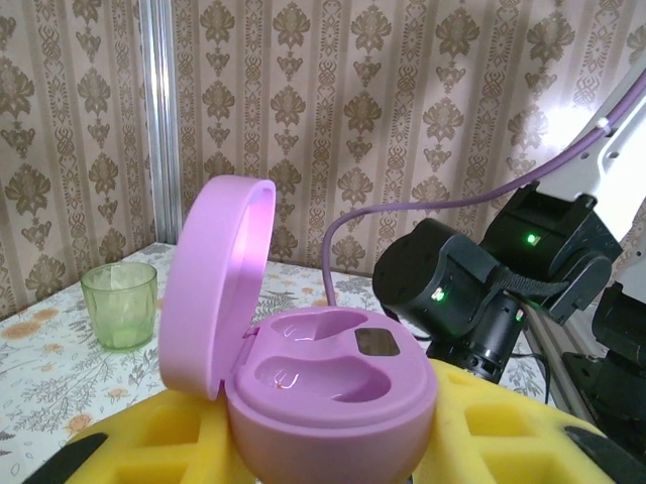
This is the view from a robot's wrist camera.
Looking at a transparency of this image from its reverse side, is the green cup to the right or left?
right
I want a half-size crop that includes the green cup. Which half do I discard, left or right?
right
